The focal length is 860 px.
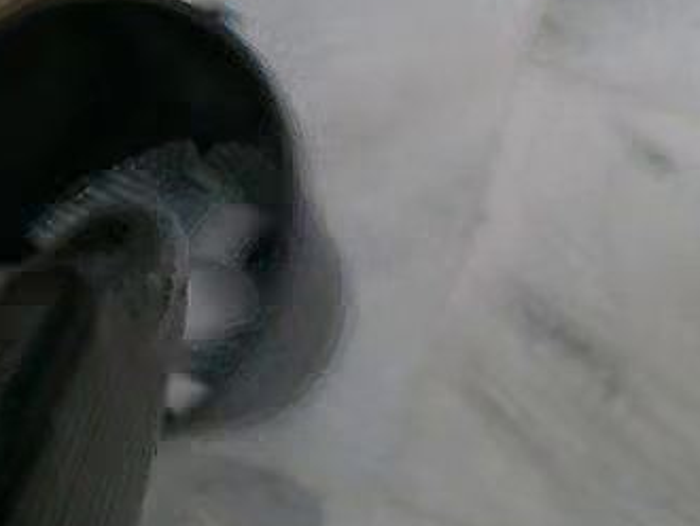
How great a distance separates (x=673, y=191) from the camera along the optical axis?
29.02 inches

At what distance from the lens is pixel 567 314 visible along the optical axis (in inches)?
28.36

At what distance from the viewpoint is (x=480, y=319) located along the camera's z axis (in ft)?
2.392

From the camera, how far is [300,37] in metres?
0.828

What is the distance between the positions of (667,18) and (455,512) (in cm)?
47.8

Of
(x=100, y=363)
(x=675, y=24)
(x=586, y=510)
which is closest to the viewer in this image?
(x=100, y=363)

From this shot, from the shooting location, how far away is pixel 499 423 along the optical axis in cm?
70.4

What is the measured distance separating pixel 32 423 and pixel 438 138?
2.407ft

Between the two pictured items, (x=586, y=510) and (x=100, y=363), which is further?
(x=586, y=510)

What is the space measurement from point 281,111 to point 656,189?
1.285 ft

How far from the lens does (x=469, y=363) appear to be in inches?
28.35

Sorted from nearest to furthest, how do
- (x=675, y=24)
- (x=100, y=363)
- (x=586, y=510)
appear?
(x=100, y=363)
(x=586, y=510)
(x=675, y=24)

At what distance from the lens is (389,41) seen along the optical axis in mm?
813

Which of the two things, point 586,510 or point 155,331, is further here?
point 586,510

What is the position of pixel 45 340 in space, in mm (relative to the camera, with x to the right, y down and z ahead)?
(-24, 6, 68)

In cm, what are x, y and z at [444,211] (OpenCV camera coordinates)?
(8.2, -4.6, 76.0)

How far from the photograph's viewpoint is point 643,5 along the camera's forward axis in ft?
2.577

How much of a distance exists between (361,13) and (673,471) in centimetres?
49.1

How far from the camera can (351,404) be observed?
0.727m

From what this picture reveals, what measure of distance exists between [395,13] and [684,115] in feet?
0.929

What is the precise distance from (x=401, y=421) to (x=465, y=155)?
0.239m

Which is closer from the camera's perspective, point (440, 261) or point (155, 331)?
point (155, 331)

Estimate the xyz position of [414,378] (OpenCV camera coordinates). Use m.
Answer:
(0.052, 0.095, 0.724)
